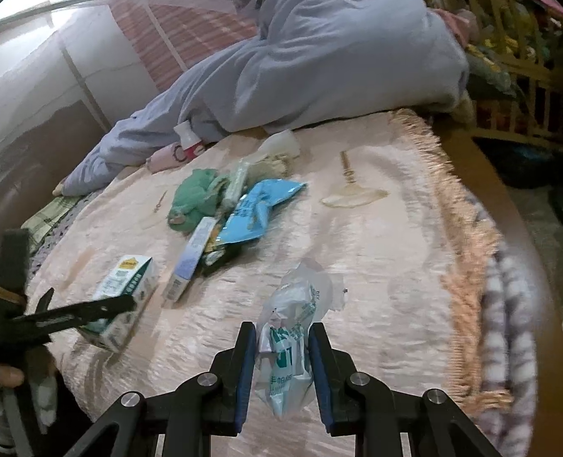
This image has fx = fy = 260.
Say the depth of the carton near (126, 287). [mm] A rough figure will do. Leave out the unit.
214
Find any bedspread and give the pixel.
(379, 262)
What's the camera depth reading for the surface at (482, 189) in mm? A rough figure will do. Leave out the unit.
204
